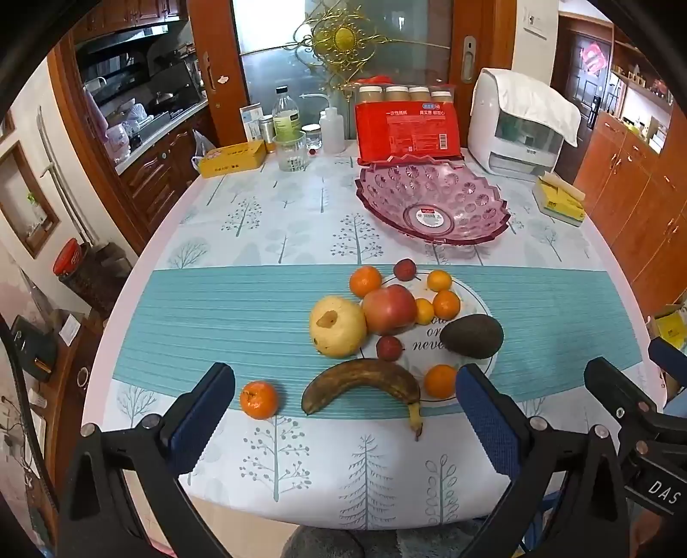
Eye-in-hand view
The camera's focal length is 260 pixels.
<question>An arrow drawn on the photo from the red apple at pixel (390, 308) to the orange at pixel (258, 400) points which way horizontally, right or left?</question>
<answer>left</answer>
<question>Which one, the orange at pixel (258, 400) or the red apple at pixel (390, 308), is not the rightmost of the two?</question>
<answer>the orange</answer>
